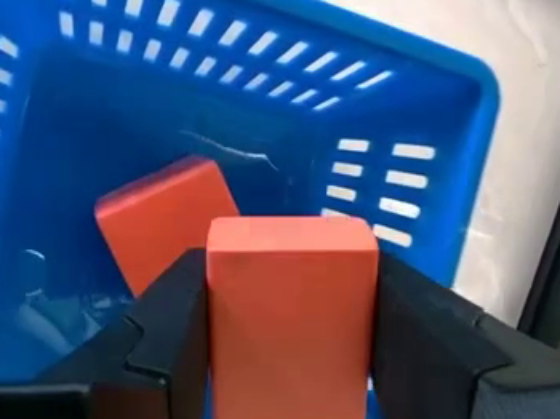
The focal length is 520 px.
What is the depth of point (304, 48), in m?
0.118
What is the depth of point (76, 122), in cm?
14.2
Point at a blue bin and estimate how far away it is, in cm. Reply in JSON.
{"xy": [92, 56], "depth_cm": 14.2}
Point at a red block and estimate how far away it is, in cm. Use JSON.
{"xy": [156, 215], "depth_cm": 12.5}
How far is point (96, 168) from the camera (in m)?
0.145
